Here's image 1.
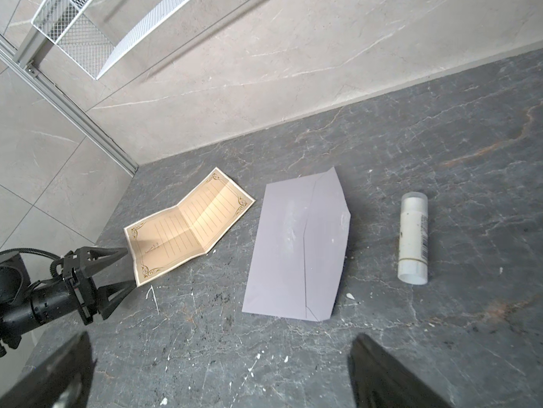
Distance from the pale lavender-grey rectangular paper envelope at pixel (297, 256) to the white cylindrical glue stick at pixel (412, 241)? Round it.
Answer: 6 in
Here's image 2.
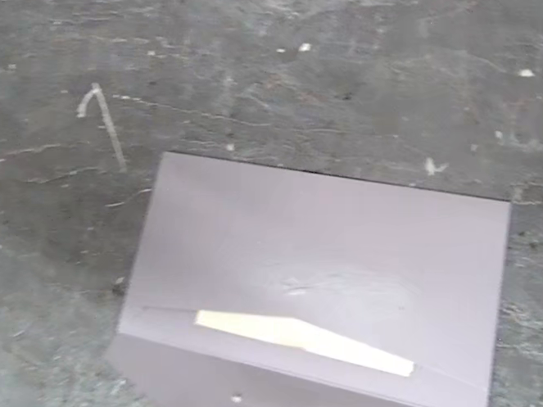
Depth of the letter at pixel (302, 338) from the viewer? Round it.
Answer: 13 in
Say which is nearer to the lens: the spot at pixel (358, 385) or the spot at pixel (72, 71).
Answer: the spot at pixel (358, 385)
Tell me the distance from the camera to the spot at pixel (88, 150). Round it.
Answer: 15 in
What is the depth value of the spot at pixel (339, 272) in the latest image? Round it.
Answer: 13 in
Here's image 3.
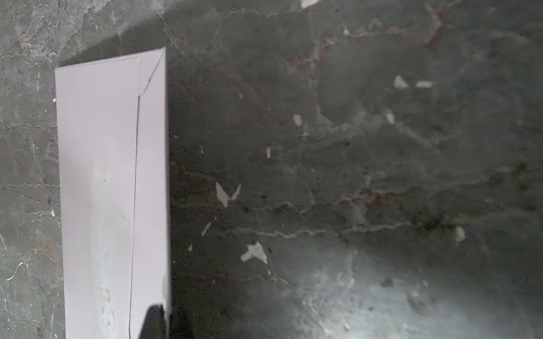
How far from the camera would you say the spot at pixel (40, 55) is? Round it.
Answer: 7 in
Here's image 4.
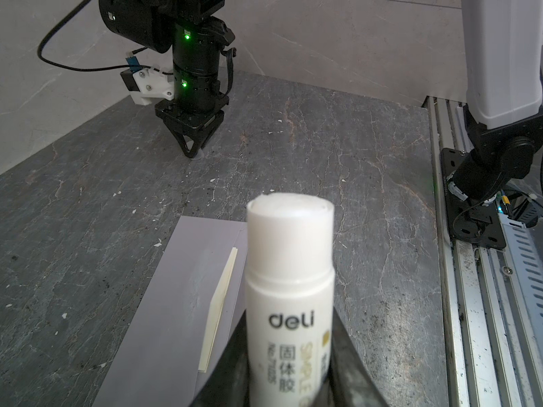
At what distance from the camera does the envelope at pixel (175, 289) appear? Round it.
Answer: 11 in
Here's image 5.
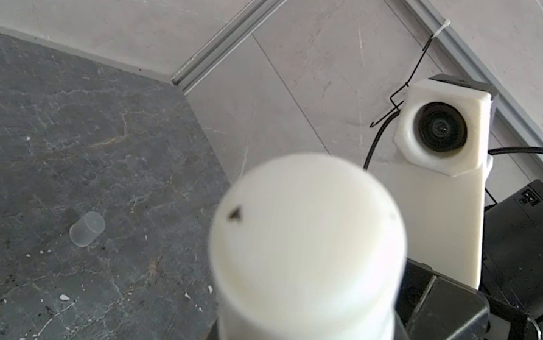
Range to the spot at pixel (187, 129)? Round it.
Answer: 31 in
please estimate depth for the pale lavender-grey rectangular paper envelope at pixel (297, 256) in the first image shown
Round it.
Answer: 15 in
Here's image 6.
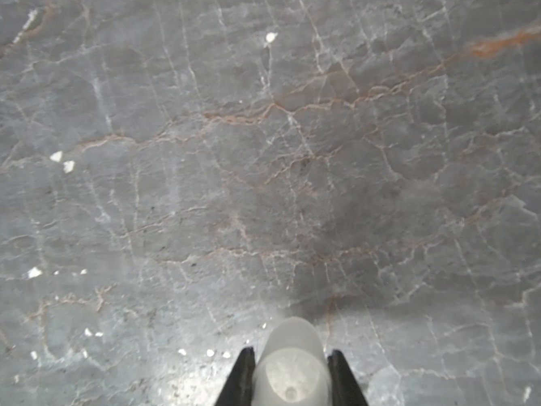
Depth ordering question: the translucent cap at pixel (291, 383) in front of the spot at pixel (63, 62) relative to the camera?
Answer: yes
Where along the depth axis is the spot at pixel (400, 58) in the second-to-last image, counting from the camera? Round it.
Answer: 28 in
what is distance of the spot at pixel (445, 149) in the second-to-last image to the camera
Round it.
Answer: 6 in
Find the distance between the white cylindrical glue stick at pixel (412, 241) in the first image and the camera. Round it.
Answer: 12 in
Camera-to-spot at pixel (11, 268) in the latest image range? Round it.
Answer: 6 in
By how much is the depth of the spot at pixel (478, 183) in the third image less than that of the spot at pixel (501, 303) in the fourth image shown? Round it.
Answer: 6 in
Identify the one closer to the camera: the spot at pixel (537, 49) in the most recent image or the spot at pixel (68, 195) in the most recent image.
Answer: the spot at pixel (537, 49) in the most recent image
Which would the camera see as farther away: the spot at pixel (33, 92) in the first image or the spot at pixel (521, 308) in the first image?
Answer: the spot at pixel (33, 92) in the first image
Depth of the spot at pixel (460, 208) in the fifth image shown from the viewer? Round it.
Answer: 7 in
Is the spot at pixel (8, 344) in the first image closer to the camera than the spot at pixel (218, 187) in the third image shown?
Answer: no
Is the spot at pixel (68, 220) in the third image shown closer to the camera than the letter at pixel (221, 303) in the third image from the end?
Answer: yes
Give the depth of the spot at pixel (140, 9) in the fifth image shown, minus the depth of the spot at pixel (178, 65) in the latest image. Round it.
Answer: 22 in
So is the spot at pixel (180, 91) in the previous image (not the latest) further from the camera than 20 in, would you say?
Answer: yes
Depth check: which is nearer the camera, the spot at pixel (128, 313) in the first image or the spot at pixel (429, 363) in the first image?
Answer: the spot at pixel (429, 363) in the first image
